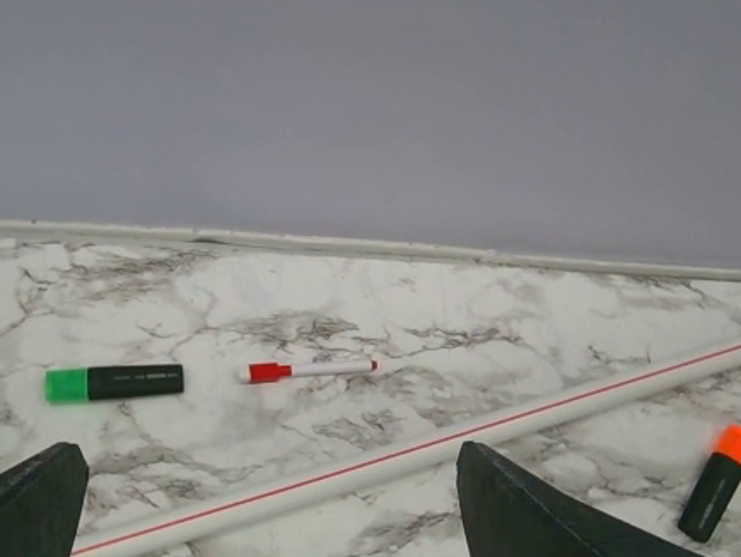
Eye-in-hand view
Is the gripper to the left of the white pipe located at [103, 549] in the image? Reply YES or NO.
NO
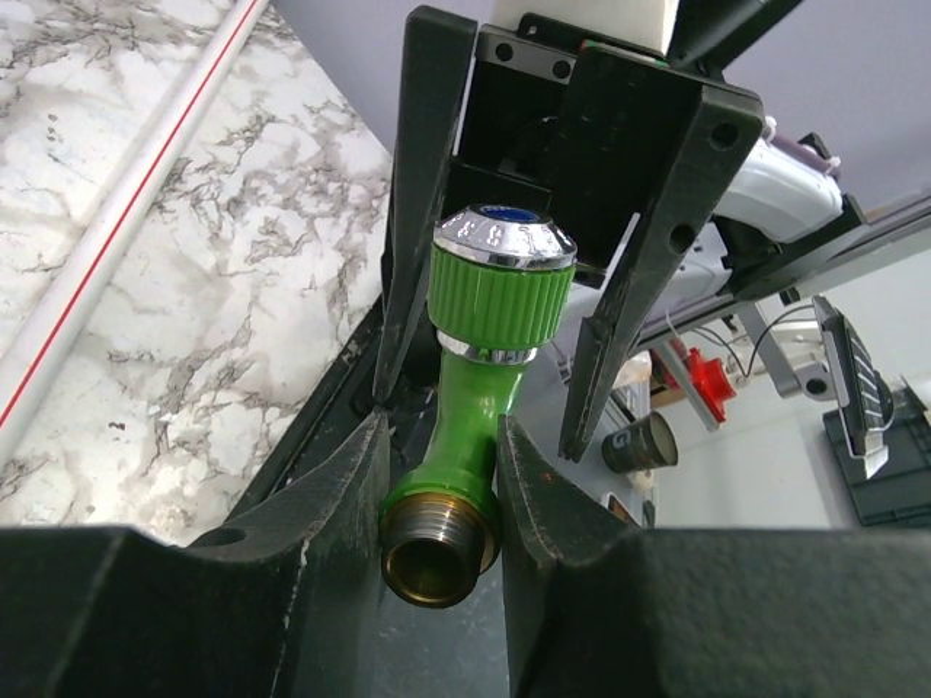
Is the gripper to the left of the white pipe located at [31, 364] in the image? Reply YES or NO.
NO
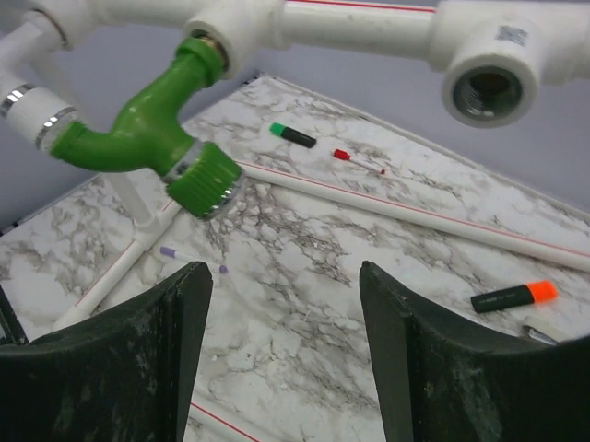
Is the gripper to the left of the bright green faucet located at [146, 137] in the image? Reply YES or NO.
NO
